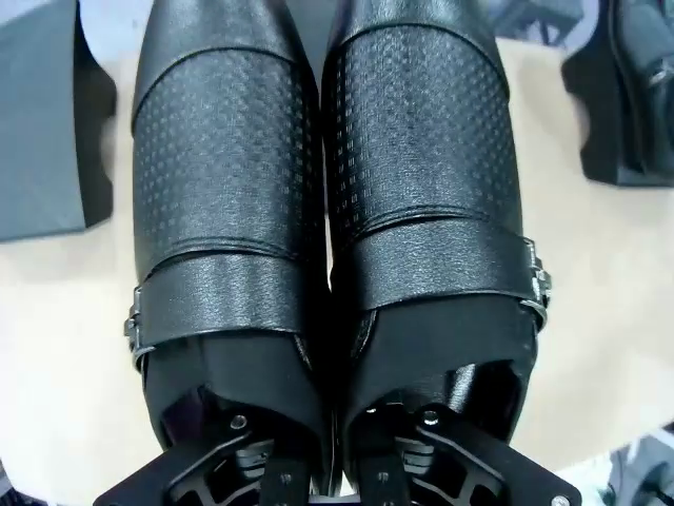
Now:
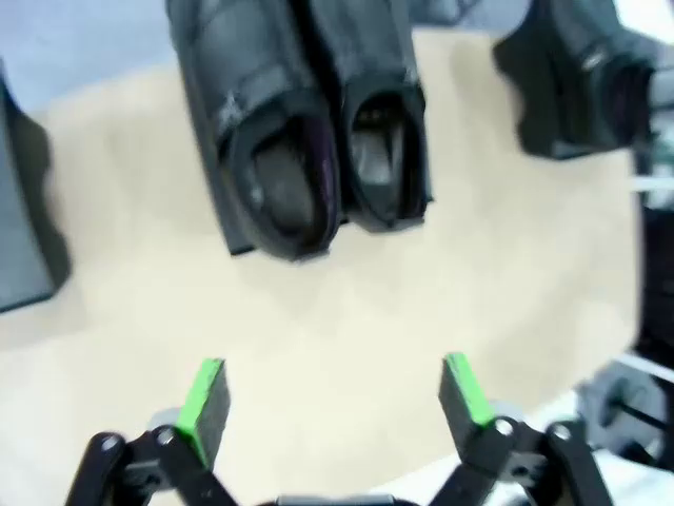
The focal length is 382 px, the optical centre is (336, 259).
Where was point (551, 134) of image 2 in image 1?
[615, 158]
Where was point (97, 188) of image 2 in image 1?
hidden
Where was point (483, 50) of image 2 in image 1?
[553, 68]
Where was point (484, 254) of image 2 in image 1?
hidden
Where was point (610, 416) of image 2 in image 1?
[643, 501]
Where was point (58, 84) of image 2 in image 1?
hidden
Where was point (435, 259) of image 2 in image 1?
hidden
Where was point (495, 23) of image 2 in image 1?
hidden
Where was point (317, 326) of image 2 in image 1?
hidden
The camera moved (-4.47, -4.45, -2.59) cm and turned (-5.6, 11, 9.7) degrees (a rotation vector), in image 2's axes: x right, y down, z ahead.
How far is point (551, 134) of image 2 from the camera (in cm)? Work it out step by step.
In image 1: (615, 158)
Lens distortion: too large to triangulate
Estimated depth ≈ 41.5 cm
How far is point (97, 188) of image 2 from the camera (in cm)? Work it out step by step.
In image 1: hidden, so can't triangulate
Estimated depth ≈ 34.5 cm
